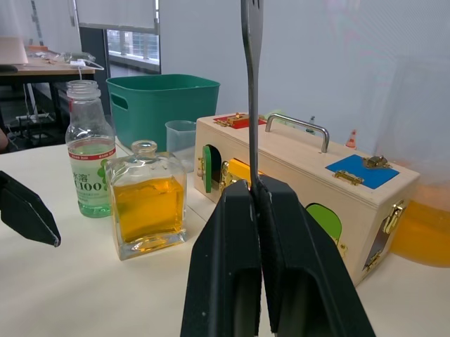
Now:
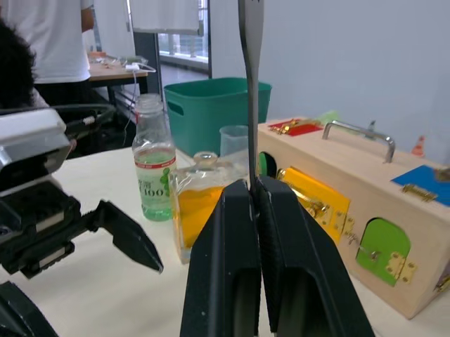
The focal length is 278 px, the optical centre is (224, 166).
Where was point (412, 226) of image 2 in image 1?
[343, 209]
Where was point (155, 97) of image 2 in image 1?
[90, 84]
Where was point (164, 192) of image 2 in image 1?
[103, 185]
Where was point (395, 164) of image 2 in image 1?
[330, 154]
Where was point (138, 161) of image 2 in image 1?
[73, 152]
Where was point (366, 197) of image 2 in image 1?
[303, 184]
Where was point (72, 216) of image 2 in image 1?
out of view
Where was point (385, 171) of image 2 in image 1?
[321, 160]
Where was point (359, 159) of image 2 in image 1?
[298, 149]
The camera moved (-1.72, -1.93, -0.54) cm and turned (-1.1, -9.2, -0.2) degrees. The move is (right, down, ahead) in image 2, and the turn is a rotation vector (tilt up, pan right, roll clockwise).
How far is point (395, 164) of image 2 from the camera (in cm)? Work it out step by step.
Match in image 1: (330, 154)
Lens distortion: small
With the camera's turn undone = (330, 154) rotated by (1.1, 9.2, 0.2) degrees = (385, 148)
Parallax in y = 148 - 164 = -16 px
Pixels from centre = 148 - 166 = -18 px
Depth = (focal length * move down - pixels from centre * move ahead) / parallax = (278 * (-1.93) - (-18) * (-0.54)) / (-16) = (-536.54 - 9.72) / (-16) = -546.26 / (-16) = 34.1 cm
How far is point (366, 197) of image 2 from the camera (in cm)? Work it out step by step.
Match in image 1: (303, 184)
Lens distortion: small
With the camera's turn undone = (303, 184) rotated by (1.1, 9.2, 0.2) degrees = (354, 180)
Parallax in y = 180 - 197 = -17 px
Pixels from centre = 180 - 166 = 14 px
Depth = (focal length * move down - pixels from centre * move ahead) / parallax = (278 * (-1.93) - 14 * (-0.54)) / (-17) = (-536.54 - (-7.56)) / (-17) = -528.98 / (-17) = 31.1 cm
